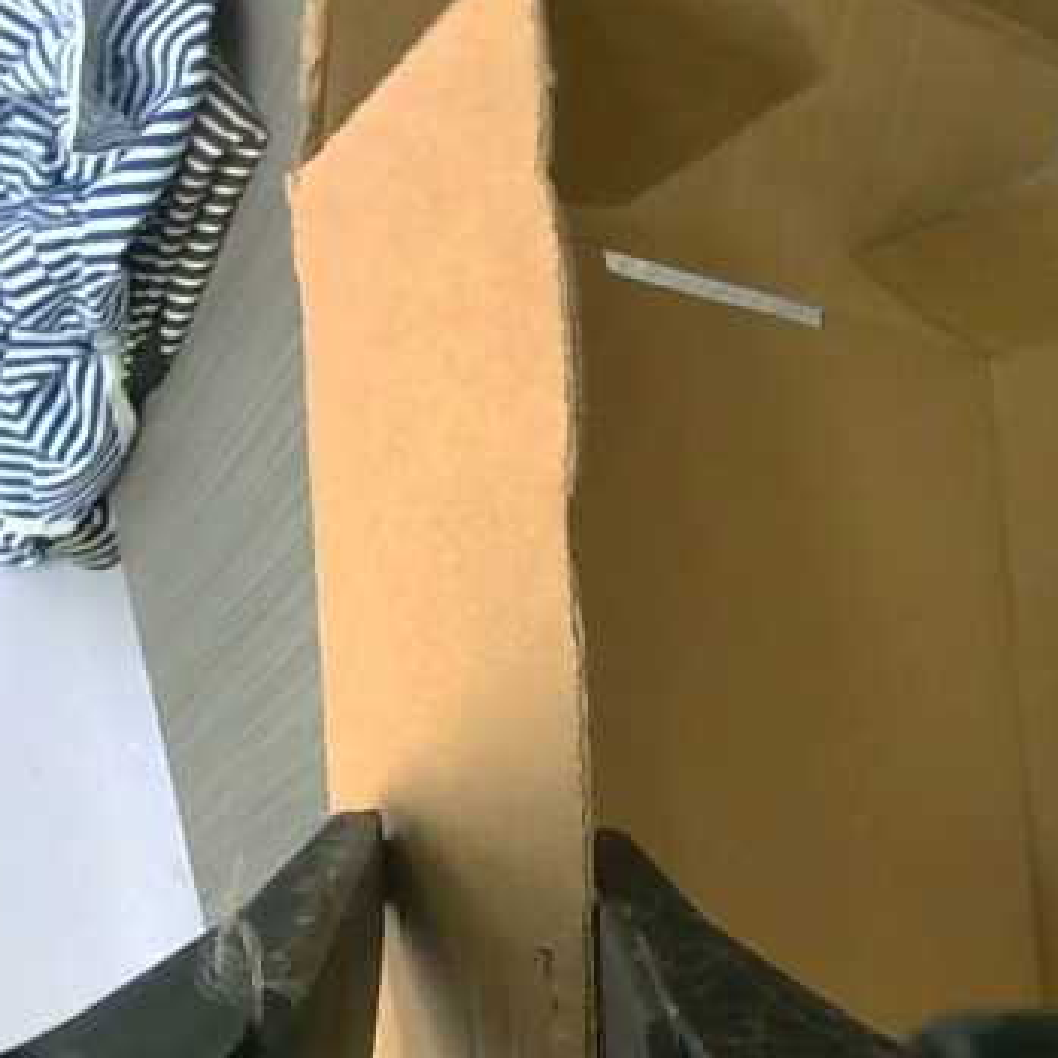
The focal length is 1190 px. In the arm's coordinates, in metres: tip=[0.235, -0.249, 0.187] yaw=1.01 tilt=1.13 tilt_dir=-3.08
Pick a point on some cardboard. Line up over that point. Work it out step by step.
Cardboard: at (974, 589)
Where the gripper would land: (468, 834)
Offset right in the picture ~ -0.014 m, ignoring height (the point only appears right of the landing spot because of the viewpoint)
Offset up in the picture ~ 0.036 m
Picture right, in the arm's axes = (cos(yaw), sin(yaw)) = (cos(1.01), sin(1.01)) = (0.532, 0.847)
Picture up, in the arm's axes = (-sin(yaw), cos(yaw)) = (-0.847, 0.532)
Move = offset right * picture right + offset up * picture up = -0.014 * (0.532, 0.847) + 0.036 * (-0.847, 0.532) = (-0.038, 0.007) m
New position = tip + move = (0.235, -0.249) + (-0.038, 0.007) = (0.197, -0.242) m
Length of the move = sqrt((-0.038)**2 + 0.007**2) = 0.039 m
Lined up before moving (within 0.02 m)? 0.039 >= 0.02, so no
